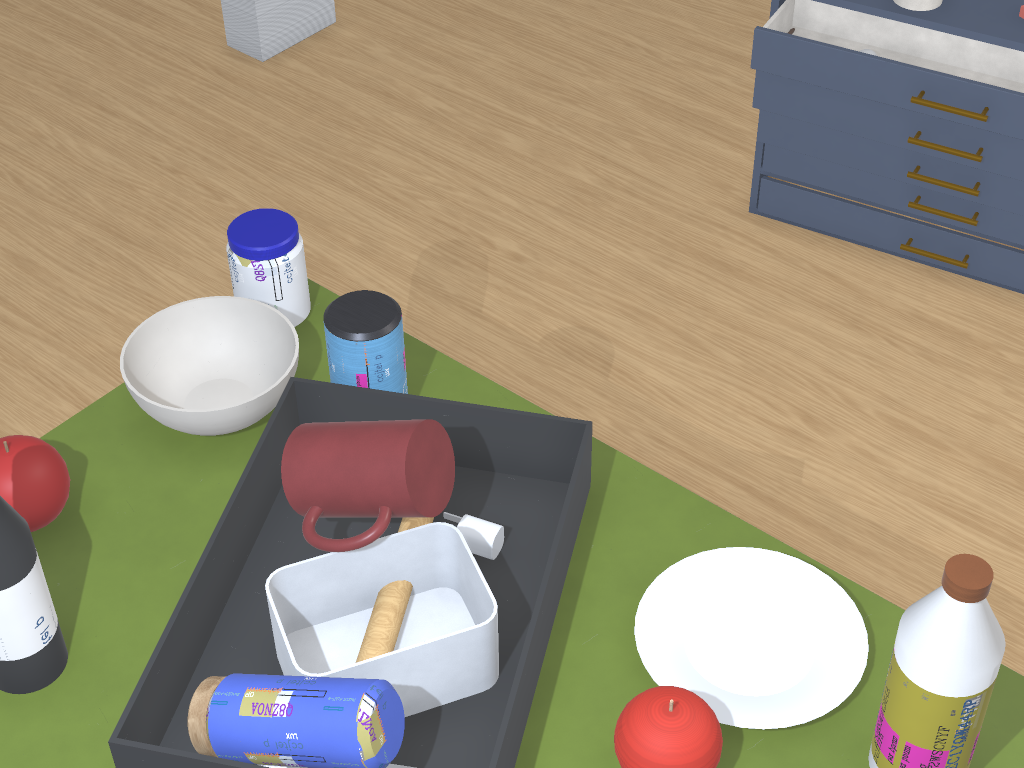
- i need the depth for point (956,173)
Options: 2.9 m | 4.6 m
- 2.9 m
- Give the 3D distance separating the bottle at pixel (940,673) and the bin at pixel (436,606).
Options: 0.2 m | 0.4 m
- 0.4 m
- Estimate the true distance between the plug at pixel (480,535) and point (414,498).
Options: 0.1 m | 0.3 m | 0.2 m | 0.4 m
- 0.1 m
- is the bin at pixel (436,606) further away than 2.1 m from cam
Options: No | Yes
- No
